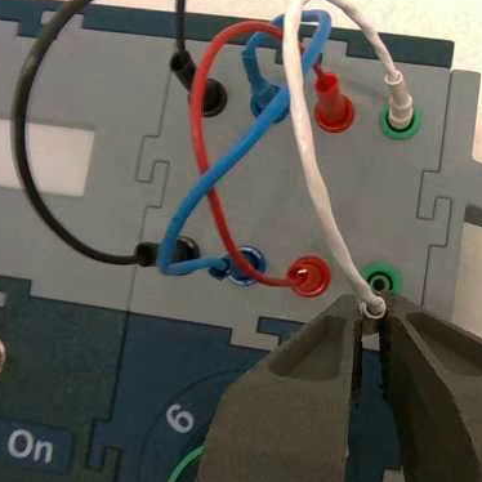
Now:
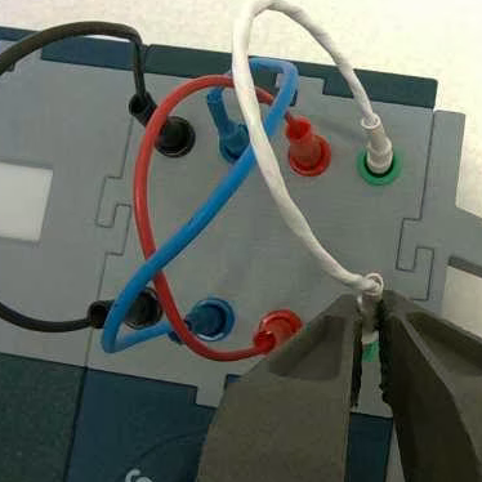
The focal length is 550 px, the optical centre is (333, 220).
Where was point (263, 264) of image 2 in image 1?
[292, 215]
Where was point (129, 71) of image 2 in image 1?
[167, 34]
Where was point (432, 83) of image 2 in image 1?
[449, 44]
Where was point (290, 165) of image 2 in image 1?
[317, 122]
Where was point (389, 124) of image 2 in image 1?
[410, 81]
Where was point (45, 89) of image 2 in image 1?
[87, 56]
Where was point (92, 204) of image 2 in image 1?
[132, 161]
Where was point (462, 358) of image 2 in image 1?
on the gripper
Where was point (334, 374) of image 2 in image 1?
on the gripper
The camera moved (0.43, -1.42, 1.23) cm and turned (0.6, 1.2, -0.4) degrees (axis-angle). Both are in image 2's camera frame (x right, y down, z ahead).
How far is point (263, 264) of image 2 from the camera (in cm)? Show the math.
In image 1: (292, 215)
Lens distortion: small
Corrected for the turn = (292, 215) rotated by (-0.6, -1.2, 0.4) degrees = (280, 220)
Shift in y = 220 − 264 = -44 px
Pixels from centre = 220 − 220 = 0 px
Depth = (focal length × move down − pixels from centre × move ahead) / shift = (550 × (-1.42) − 0 × 1.23) / (-44) = (-781 − 0) / (-44) = -781 / (-44) = 17.8 cm
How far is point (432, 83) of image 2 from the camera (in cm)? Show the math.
In image 1: (449, 44)
Lens distortion: small
Corrected for the turn = (449, 44) rotated by (-0.6, -1.2, 0.4) degrees = (438, 52)
Shift in y = 52 − 83 = -31 px
Pixels from centre = 52 − 220 = -168 px
Depth = (focal length × move down − pixels from centre × move ahead) / shift = (550 × (-1.42) − (-168) × 1.23) / (-31) = (-781 − (-206.64)) / (-31) = -574.36 / (-31) = 18.5 cm
